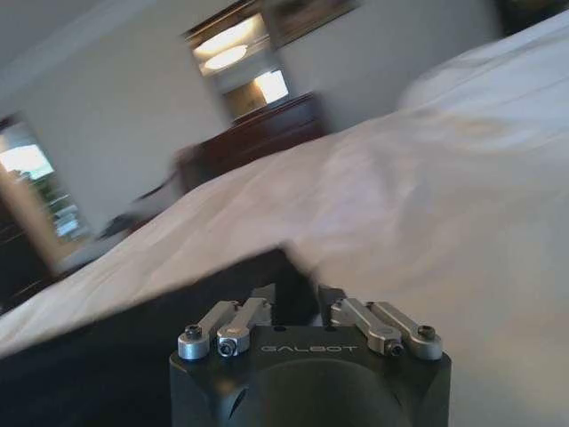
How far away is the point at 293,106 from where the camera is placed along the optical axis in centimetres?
292.0

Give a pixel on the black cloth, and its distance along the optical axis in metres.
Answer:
(134, 357), 0.291 metres

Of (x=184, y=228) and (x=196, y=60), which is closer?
(x=184, y=228)

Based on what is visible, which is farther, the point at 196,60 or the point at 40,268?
the point at 40,268

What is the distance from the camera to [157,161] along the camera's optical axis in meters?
3.777

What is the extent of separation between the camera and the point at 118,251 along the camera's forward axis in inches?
36.40

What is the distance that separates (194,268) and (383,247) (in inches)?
11.80

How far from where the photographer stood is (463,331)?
0.654 feet

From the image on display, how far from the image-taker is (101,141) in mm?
3815

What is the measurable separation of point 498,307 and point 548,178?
0.193 meters

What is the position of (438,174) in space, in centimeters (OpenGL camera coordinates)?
(19.8, 5.2, -43.6)

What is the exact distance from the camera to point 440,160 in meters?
0.484

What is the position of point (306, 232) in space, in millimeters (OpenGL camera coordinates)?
(34, -21, -459)

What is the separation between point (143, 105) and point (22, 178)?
217.8 cm

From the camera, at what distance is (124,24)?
11.077 ft

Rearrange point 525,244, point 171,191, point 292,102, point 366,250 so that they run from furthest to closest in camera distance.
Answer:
point 171,191
point 292,102
point 366,250
point 525,244

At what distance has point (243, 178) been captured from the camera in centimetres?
117.8

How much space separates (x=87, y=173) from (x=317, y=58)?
9.314ft
